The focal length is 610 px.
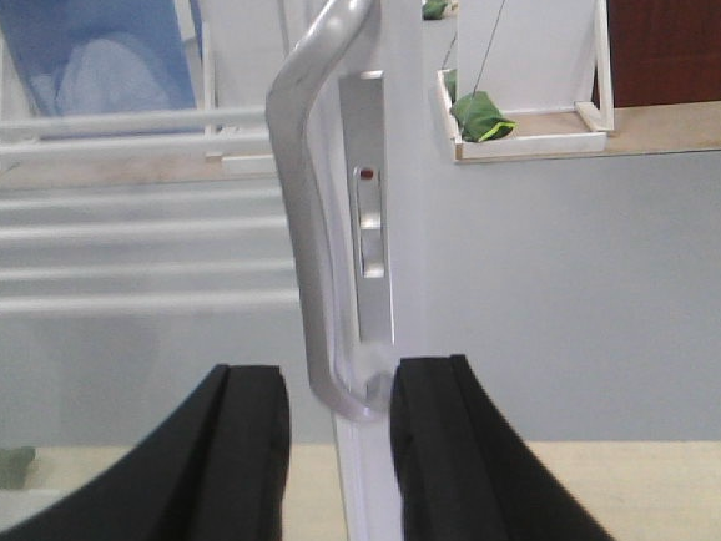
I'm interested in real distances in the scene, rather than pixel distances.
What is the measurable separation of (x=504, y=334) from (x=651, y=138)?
148.9cm

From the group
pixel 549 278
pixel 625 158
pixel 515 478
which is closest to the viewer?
pixel 515 478

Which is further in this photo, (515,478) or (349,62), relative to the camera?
(349,62)

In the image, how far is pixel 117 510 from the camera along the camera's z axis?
0.07 meters

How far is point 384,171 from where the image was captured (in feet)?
1.32

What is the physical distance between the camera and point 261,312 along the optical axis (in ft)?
1.63

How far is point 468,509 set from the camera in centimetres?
7.9

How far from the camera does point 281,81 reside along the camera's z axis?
322mm

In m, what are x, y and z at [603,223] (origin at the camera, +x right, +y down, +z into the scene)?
(0.826, -0.161, 2.143)

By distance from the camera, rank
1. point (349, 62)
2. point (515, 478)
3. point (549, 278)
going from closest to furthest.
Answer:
point (515, 478) < point (349, 62) < point (549, 278)

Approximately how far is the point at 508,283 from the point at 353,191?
1554mm

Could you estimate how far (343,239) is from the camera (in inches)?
17.10

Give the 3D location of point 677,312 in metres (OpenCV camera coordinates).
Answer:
(0.863, 0.112, 1.733)

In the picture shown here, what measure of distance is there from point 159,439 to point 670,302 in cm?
190.4

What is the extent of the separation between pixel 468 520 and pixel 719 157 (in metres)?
2.84

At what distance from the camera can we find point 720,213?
2.14 m

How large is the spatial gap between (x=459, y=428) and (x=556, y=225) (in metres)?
2.18

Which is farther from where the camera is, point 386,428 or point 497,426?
point 386,428

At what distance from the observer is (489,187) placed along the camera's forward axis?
7.990 feet

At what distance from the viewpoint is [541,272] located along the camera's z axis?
6.338 ft

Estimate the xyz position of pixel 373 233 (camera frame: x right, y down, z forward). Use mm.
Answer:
(9, -26, 432)

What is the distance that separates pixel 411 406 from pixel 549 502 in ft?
0.09
